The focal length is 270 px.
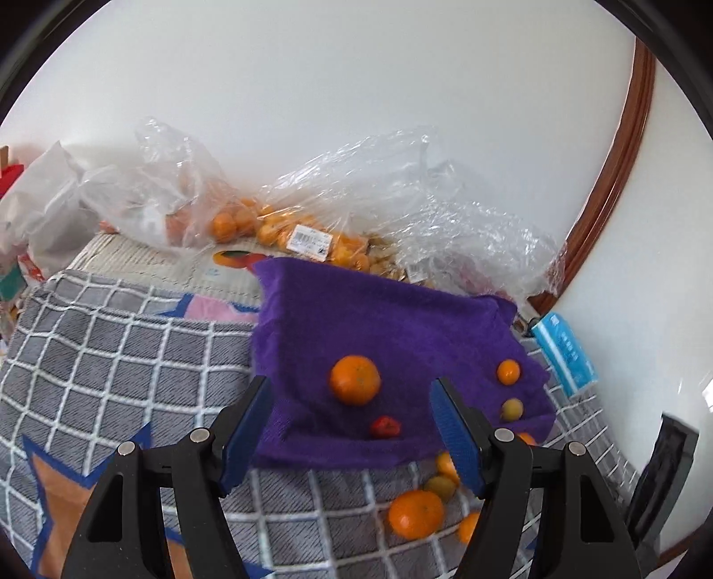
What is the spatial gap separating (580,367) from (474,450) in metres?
0.436

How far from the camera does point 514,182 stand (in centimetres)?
44.0

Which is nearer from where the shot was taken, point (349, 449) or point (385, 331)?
point (349, 449)

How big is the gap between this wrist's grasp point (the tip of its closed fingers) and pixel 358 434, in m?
0.096

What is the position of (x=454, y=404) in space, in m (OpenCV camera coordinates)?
(0.036, 0.033, 0.089)

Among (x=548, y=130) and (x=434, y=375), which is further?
(x=548, y=130)

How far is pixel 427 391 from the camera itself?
265 mm

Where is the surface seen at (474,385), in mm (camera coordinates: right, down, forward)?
(144, 89, 293)

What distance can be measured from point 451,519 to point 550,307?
687 mm

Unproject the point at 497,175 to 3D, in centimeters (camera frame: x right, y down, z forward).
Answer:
(27.7, -25.8, 42.7)

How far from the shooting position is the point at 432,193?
0.393m

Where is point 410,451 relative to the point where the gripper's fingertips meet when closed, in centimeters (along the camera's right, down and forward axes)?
(4.2, 6.9, 4.8)

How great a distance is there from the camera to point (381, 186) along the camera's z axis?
0.364 meters

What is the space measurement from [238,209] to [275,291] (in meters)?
0.186

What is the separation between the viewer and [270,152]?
1.173 feet

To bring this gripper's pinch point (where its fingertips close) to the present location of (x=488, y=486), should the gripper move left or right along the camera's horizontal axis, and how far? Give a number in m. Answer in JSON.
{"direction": "right", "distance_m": 0.038}

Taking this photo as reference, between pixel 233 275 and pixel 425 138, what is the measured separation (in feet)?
0.946

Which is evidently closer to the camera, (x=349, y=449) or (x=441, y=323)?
(x=349, y=449)

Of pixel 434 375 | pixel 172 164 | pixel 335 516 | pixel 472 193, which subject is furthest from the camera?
pixel 472 193

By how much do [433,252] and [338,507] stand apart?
336 mm

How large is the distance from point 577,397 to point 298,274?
52.1 centimetres

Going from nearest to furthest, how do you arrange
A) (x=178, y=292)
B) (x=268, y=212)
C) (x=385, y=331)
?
(x=178, y=292), (x=385, y=331), (x=268, y=212)

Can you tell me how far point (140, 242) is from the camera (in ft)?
0.888

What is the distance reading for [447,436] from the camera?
0.087m

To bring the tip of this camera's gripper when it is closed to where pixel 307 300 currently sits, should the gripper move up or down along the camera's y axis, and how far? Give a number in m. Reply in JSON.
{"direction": "up", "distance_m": 0.044}

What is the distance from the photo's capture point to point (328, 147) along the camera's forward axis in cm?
36.7

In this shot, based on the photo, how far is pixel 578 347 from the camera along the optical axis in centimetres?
35.9
